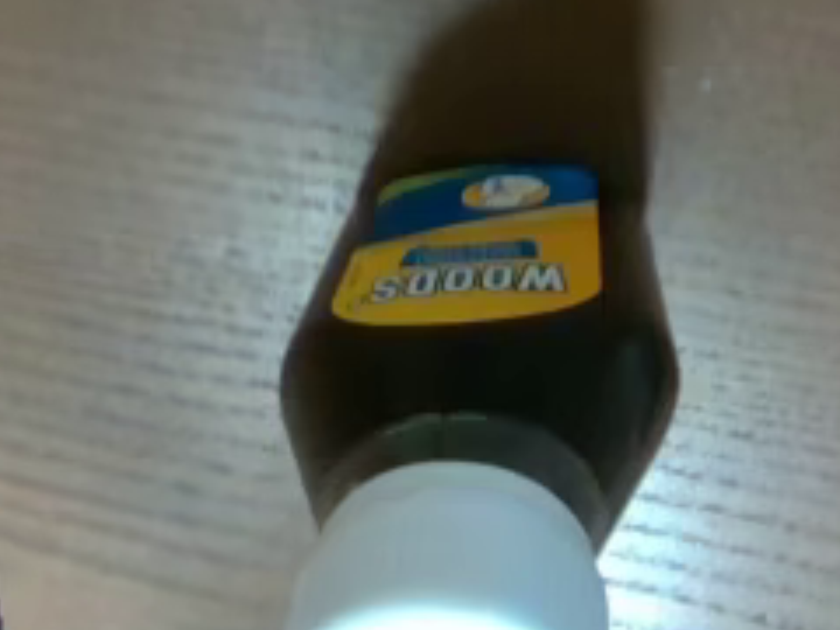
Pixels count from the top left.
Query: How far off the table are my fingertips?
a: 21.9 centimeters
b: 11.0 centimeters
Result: b
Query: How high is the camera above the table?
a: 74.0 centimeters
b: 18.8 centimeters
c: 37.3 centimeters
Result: b
